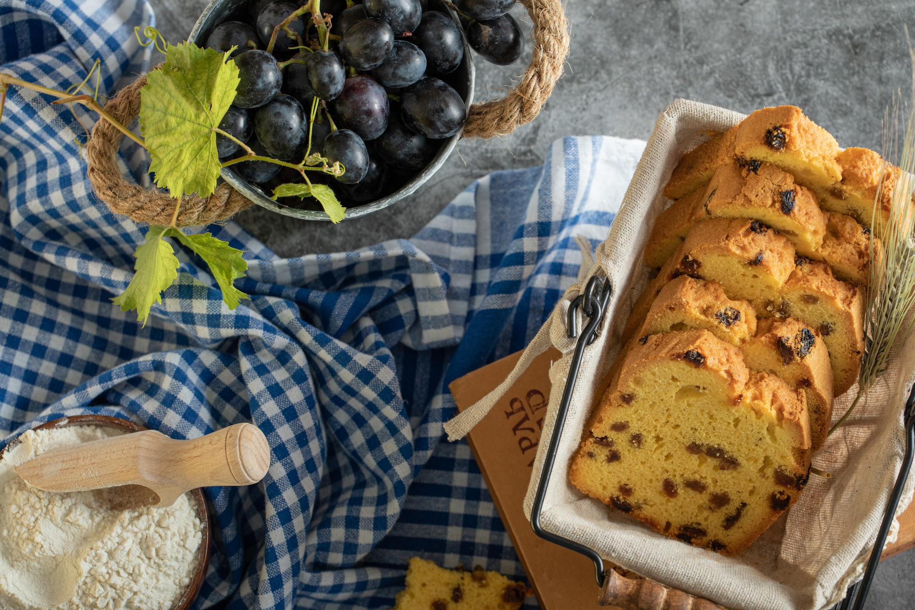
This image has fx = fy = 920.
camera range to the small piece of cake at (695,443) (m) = 0.398
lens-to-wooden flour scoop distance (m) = 0.419
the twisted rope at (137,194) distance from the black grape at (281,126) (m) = 0.077
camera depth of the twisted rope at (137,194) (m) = 0.402
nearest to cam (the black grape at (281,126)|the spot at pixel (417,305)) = black grape at (281,126)
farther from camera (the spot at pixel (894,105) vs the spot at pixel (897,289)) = spot at pixel (894,105)
